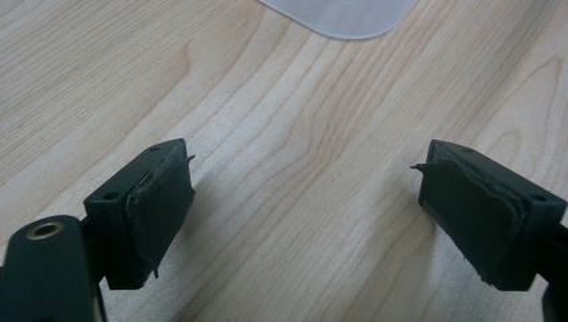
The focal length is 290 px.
Tell me the distance from the camera to the spot at (107, 44). [centimetres] Answer: Around 13.1 centimeters.
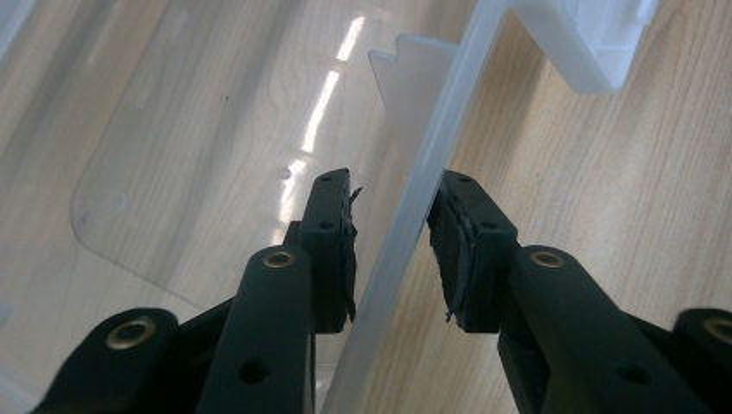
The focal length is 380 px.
Tell me the distance from the camera to the spot at (663, 333). [centimetres] Answer: Around 6.3 centimeters.
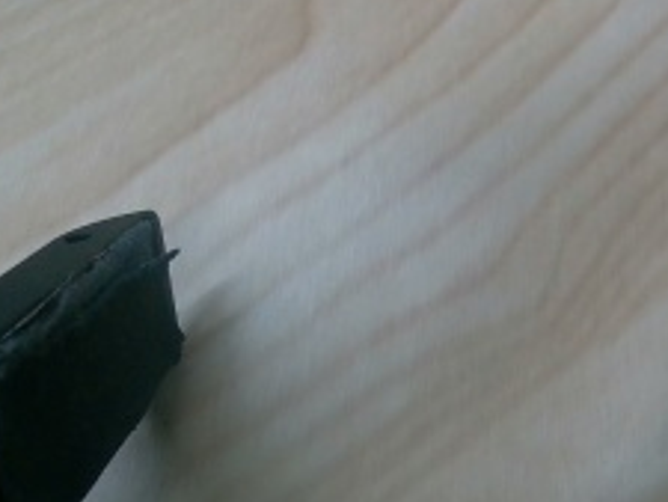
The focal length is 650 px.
Tell me the distance from the camera to the spot at (532, 25). [centimetres] Answer: Around 11.4 centimeters.
